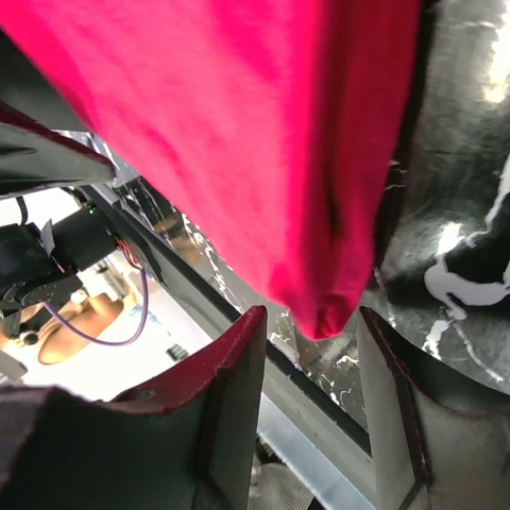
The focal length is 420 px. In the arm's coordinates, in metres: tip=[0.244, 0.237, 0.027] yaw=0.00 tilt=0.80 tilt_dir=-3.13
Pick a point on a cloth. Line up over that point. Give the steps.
Cloth: pixel (255, 108)
Spot straight below the gripper: (310, 313)
Error right in the picture: about -0.009 m
Error up in the picture: about 0.079 m
Picture right, in the arm's axes = (cos(yaw), sin(yaw)) = (cos(0.00), sin(0.00)) = (1.000, 0.000)
Picture up, in the arm's axes = (-sin(yaw), cos(yaw)) = (0.000, 1.000)
Move = error right * picture right + error up * picture up = -0.009 * (1.000, 0.000) + 0.079 * (0.000, 1.000) = (-0.009, 0.079) m
Target = tip + move = (0.244, 0.237) + (-0.009, 0.079) = (0.235, 0.316) m
Distance to move = sqrt((-0.009)^2 + 0.079^2) = 0.080 m
Lined up before the move (within 0.02 m)? 0.080 >= 0.02, so no
